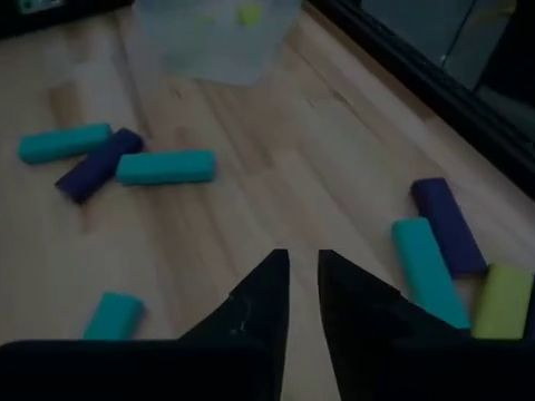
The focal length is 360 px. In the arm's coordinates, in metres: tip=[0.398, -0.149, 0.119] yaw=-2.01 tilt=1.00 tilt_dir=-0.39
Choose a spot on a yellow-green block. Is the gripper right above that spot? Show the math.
Yellow-green block: at (502, 311)
Spot straight below the gripper: (301, 364)
Gap right in the picture ≈ 0.118 m
Gap up in the picture ≈ 0.024 m
Picture right, in the arm's axes = (cos(yaw), sin(yaw)) = (cos(-2.01), sin(-2.01)) = (-0.425, -0.905)
Picture up, in the arm's axes = (-sin(yaw), cos(yaw)) = (0.905, -0.425)
Move = gap right * picture right + gap up * picture up = 0.118 * (-0.425, -0.905) + 0.024 * (0.905, -0.425) = (-0.028, -0.117) m
New position = tip + move = (0.398, -0.149) + (-0.028, -0.117) = (0.370, -0.266) m
Length of the move = sqrt((-0.028)^2 + (-0.117)^2) = 0.120 m
Lined up (within 0.02 m)? 0.120 >= 0.02, so no
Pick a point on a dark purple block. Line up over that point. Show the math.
Dark purple block: at (90, 174)
Spot straight below the gripper: (301, 364)
Gap right in the picture ≈ -0.160 m
Gap up in the picture ≈ 0.139 m
Picture right, in the arm's axes = (cos(yaw), sin(yaw)) = (cos(-2.01), sin(-2.01)) = (-0.425, -0.905)
Picture up, in the arm's axes = (-sin(yaw), cos(yaw)) = (0.905, -0.425)
Move = gap right * picture right + gap up * picture up = -0.160 * (-0.425, -0.905) + 0.139 * (0.905, -0.425) = (0.194, 0.086) m
New position = tip + move = (0.398, -0.149) + (0.194, 0.086) = (0.592, -0.063) m
Length of the move = sqrt(0.194^2 + 0.086^2) = 0.212 m
Already lined up (within 0.02 m)? 0.212 >= 0.02, so no
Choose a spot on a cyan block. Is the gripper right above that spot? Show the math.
Cyan block: at (48, 146)
Spot straight below the gripper: (301, 364)
Gap right in the picture ≈ -0.208 m
Gap up in the picture ≈ 0.172 m
Picture right, in the arm's axes = (cos(yaw), sin(yaw)) = (cos(-2.01), sin(-2.01)) = (-0.425, -0.905)
Picture up, in the arm's axes = (-sin(yaw), cos(yaw)) = (0.905, -0.425)
Move = gap right * picture right + gap up * picture up = -0.208 * (-0.425, -0.905) + 0.172 * (0.905, -0.425) = (0.244, 0.115) m
New position = tip + move = (0.398, -0.149) + (0.244, 0.115) = (0.642, -0.034) m
Length of the move = sqrt(0.244^2 + 0.115^2) = 0.270 m
Lined up (within 0.02 m)? 0.270 >= 0.02, so no
